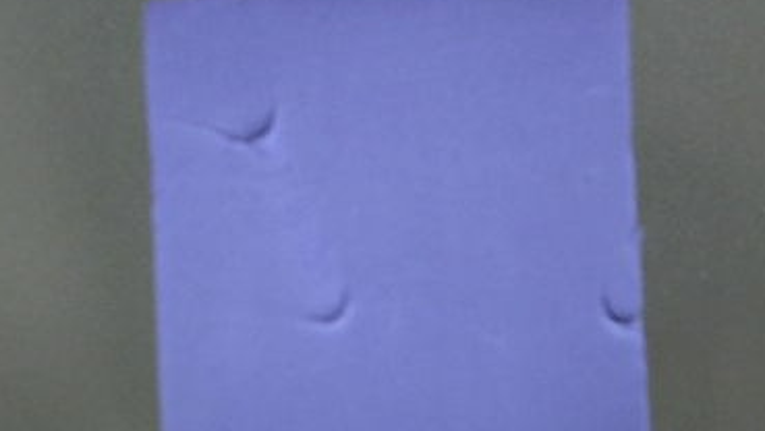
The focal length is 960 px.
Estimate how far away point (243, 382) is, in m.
0.119
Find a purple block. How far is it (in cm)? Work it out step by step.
Pixel: (397, 224)
Edge pixels: (156, 240), (634, 217)
Span in pixels = √((634 − 156)² + (240 − 217)²) = 479 px
True span ≈ 6.0 cm
Depth = focal length × true span / span in pixels = 960 × 6.0 / 479 = 12.0 cm
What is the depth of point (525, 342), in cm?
11.9
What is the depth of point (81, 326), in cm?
18.0
